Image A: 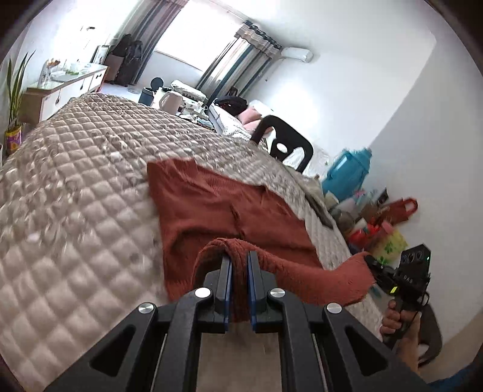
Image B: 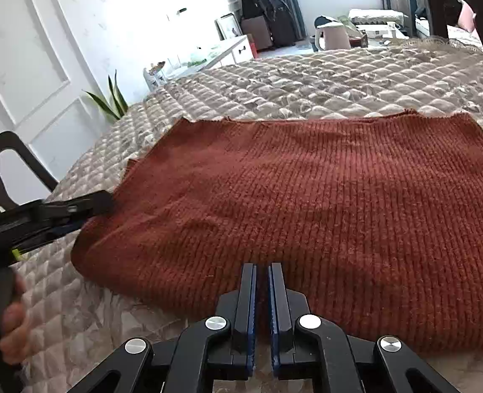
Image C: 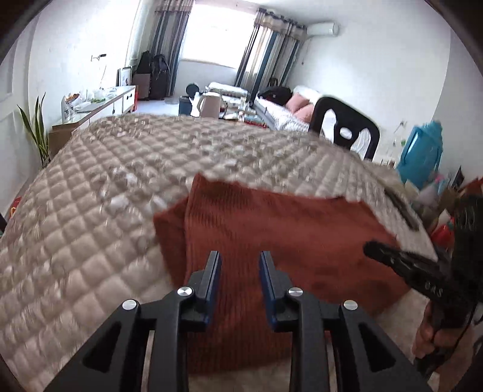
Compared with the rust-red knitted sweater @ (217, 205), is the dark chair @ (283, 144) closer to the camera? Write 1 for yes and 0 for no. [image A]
0
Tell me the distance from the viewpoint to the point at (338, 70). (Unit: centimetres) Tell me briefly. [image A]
Estimated at 210.1 centimetres.
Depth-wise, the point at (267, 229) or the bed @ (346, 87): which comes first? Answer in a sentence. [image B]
It's the point at (267, 229).
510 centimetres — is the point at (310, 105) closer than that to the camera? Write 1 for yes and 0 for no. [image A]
1
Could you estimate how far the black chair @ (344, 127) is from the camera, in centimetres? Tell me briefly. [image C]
59.8 centimetres or so.
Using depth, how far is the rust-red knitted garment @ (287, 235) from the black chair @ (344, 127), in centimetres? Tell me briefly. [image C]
64.9 centimetres or so.
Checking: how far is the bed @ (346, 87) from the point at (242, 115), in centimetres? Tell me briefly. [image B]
roughly 13.6 centimetres
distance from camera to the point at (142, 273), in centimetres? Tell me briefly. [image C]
13.6 centimetres from the camera.
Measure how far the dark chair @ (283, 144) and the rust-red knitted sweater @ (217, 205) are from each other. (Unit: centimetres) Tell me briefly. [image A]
Estimated: 69.6 centimetres.
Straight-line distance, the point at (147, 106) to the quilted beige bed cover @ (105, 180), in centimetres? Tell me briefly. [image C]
Estimated: 321.1 centimetres.
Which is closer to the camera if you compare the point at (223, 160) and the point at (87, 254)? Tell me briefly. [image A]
The point at (87, 254).
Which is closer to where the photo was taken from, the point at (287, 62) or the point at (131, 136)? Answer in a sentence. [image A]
The closer one is the point at (131, 136).
